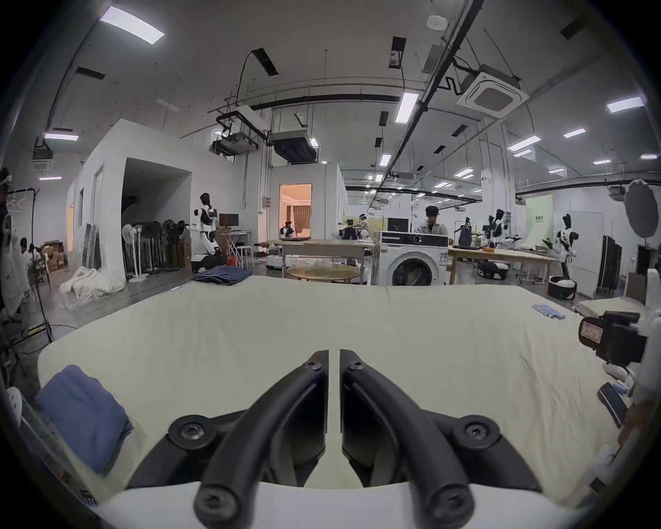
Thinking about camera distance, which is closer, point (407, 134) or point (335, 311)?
point (335, 311)

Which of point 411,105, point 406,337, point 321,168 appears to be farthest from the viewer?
point 321,168

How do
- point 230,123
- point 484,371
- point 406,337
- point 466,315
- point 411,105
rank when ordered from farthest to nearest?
point 230,123 → point 411,105 → point 466,315 → point 406,337 → point 484,371

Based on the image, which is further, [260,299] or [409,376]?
[260,299]

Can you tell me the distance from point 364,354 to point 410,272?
130.5cm

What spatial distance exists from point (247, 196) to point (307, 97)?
146.68 inches

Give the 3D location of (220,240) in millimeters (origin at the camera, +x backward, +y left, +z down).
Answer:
(-4419, 2764, -616)

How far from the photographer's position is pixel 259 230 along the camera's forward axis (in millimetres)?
6058

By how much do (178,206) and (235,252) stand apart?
2.115 m

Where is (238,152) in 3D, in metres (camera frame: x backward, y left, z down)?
(-5.302, 3.044, -3.689)

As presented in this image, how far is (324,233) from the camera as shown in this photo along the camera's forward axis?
658.2 cm

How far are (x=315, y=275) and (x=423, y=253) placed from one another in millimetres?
981

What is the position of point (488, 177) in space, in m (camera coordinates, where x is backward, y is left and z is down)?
(-4.919, -5.487, -3.044)

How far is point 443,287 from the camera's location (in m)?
0.989

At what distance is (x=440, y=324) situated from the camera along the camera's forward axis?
57.1cm

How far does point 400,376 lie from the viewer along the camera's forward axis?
14.02 inches

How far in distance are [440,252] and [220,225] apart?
5.276 metres

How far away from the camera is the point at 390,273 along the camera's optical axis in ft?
5.123

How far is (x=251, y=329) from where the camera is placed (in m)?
0.514

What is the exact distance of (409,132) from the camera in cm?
445.2

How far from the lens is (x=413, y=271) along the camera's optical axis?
158.2 centimetres

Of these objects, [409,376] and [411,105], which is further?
[411,105]

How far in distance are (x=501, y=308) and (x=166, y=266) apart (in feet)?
18.426
